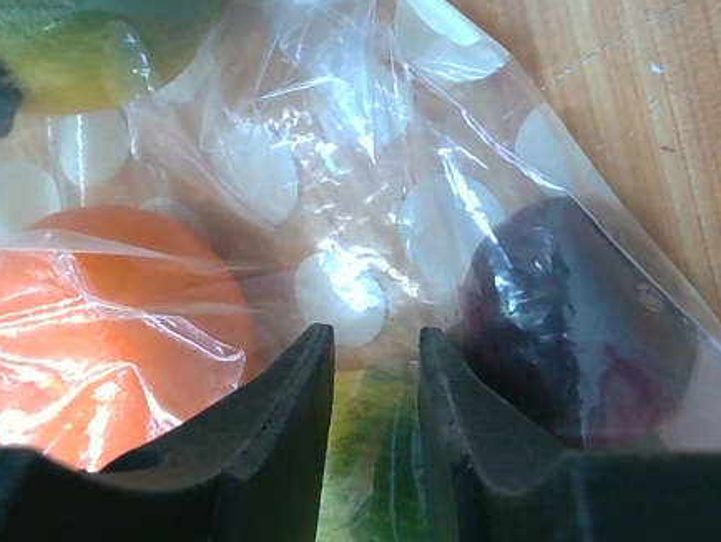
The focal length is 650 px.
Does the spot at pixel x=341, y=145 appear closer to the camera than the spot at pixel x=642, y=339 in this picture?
nope
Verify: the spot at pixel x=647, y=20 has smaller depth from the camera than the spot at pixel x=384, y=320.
yep
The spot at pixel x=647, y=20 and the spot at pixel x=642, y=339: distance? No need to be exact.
Close to 67 mm.
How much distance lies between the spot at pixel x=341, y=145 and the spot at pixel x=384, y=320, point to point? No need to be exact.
roughly 45 mm
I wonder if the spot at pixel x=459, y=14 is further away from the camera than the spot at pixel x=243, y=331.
nope
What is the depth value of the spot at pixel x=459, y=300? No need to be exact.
Maybe 148 mm.
